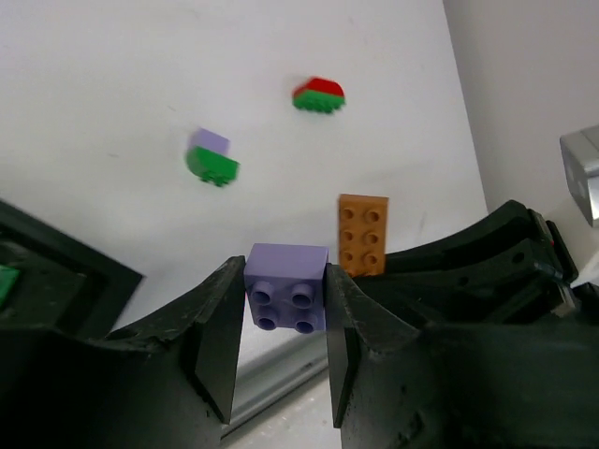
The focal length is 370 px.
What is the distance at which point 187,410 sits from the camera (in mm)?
71

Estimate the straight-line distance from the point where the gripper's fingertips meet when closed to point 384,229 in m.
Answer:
0.102

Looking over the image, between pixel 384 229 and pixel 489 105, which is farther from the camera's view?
pixel 489 105

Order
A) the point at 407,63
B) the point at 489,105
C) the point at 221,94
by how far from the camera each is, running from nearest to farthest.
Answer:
the point at 221,94, the point at 407,63, the point at 489,105

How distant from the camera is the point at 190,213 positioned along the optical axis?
374 millimetres

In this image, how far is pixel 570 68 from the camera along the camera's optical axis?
625mm

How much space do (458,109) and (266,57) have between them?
1.445 ft

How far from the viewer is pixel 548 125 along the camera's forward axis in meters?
0.670

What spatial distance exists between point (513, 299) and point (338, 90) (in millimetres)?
352

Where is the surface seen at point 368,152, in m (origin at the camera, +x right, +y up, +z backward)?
(0.102, 0.113, -0.545)

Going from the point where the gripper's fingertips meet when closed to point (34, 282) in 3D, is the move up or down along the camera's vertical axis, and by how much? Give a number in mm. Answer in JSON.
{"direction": "down", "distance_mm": 24}

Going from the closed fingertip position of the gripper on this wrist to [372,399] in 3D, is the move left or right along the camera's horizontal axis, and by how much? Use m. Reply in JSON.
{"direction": "right", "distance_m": 0.017}

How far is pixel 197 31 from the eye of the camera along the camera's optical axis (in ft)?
1.306

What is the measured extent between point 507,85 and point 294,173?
0.524 meters

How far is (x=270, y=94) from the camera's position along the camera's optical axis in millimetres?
449

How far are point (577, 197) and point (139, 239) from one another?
33.5cm

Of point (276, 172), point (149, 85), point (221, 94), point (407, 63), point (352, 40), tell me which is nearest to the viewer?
point (149, 85)

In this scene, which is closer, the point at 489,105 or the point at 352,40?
the point at 352,40

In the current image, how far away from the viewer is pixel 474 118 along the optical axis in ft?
2.452

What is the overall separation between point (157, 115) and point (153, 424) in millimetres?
354

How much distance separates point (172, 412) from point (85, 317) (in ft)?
0.569

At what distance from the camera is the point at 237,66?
424 millimetres

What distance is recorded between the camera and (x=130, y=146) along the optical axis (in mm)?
345

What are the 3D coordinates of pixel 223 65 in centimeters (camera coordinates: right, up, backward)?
(-8.6, 18.3, -41.2)

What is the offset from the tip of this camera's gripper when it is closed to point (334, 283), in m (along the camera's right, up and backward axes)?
(0.017, -0.001, 0.035)

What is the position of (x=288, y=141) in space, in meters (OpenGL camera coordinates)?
(-0.014, 0.107, -0.458)

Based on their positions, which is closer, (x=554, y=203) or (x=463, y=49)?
(x=554, y=203)
